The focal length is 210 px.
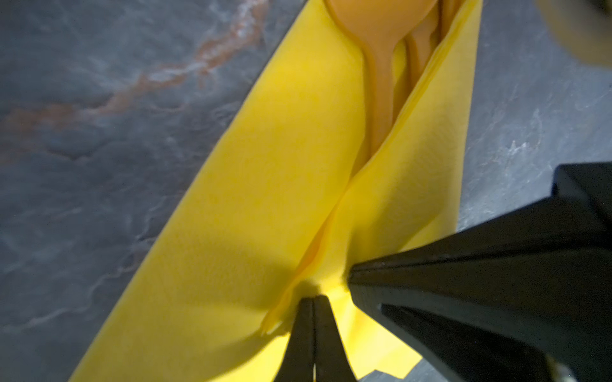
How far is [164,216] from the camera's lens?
66mm

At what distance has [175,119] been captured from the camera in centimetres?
6.1

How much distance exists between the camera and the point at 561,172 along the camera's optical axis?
8.0cm

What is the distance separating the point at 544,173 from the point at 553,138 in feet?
0.081

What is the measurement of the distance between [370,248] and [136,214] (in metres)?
0.088

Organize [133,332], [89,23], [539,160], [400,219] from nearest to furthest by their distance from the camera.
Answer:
[89,23] < [133,332] < [400,219] < [539,160]

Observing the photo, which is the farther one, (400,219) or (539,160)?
(539,160)

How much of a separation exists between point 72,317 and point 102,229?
0.027 meters

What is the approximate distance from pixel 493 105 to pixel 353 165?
0.094 metres

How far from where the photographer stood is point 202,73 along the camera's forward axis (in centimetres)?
6.1

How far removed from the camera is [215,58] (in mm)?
61

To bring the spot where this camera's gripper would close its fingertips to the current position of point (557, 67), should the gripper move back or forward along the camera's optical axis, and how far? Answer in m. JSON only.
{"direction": "forward", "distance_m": 0.038}

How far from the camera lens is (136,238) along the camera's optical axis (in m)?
0.064

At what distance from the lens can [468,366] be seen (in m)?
0.075

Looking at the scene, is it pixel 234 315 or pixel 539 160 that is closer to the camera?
pixel 234 315

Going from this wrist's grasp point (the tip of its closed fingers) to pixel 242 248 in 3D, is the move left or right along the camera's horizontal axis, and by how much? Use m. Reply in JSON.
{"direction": "left", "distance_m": 0.023}

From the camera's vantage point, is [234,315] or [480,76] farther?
[480,76]

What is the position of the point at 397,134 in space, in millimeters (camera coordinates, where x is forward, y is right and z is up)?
(85, 34, 20)

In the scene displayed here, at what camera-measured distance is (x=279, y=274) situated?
0.085m

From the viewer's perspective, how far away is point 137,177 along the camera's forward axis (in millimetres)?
61

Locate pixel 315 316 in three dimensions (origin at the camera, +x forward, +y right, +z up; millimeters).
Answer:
(80, 2, -45)

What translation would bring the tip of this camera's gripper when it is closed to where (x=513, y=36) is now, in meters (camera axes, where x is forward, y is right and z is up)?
(0.014, 0.103, 0.122)

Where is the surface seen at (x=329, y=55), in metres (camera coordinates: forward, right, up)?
(0.071, 0.006, 0.041)

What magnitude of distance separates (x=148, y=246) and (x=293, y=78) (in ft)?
0.219

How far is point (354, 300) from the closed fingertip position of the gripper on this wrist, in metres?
0.021

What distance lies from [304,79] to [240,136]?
0.088 feet

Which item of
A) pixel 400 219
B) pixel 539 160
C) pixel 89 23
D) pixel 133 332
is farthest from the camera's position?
pixel 539 160
